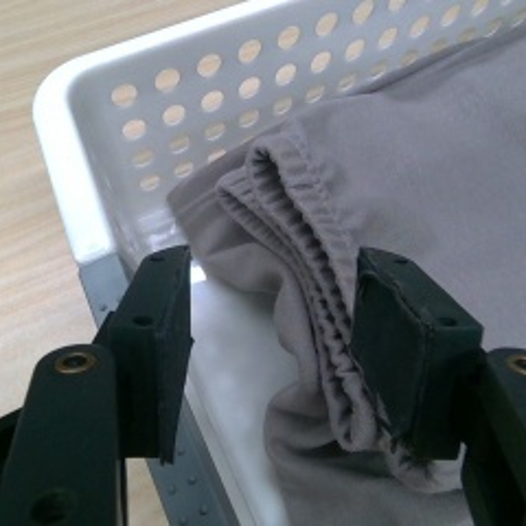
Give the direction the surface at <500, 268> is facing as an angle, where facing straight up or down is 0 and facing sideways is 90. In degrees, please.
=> 7
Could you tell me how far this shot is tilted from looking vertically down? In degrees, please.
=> 24
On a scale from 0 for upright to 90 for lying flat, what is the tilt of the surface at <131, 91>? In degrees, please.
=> 8
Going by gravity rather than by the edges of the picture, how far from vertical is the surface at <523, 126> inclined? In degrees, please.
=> 58
